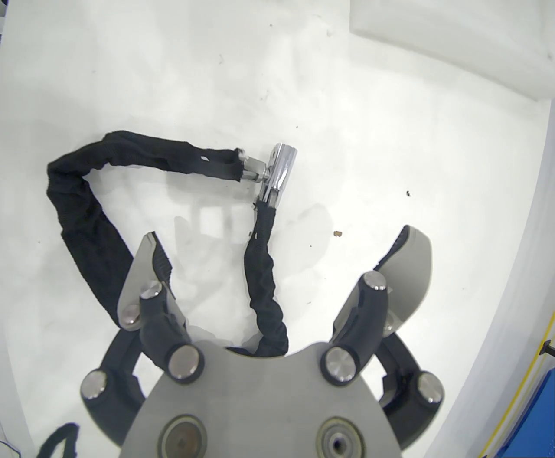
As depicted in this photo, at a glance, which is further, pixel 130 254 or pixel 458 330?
pixel 458 330

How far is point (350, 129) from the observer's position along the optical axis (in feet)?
0.605

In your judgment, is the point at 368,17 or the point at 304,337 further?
the point at 304,337

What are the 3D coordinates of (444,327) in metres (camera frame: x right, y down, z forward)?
(0.241, 0.142, 0.267)

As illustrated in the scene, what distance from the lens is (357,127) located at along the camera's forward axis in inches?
7.29

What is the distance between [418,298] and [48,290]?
25.2cm

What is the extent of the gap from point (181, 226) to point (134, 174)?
0.171 ft

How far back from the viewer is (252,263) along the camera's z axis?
16.8cm

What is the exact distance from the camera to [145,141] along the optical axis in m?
0.132

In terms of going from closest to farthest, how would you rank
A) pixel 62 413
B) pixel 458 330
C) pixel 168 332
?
1. pixel 168 332
2. pixel 62 413
3. pixel 458 330

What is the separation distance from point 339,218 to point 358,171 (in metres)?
0.048

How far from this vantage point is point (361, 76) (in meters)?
0.177

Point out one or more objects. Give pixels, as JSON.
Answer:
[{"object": "black fabric-sleeved chain lock", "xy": [279, 170]}]

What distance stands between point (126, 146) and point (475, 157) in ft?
1.128

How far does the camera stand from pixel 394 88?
18.5 cm

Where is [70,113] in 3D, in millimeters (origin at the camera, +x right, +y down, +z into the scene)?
(-140, -78, 140)

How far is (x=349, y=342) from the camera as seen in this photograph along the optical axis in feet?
0.214

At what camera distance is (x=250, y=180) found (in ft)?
0.541
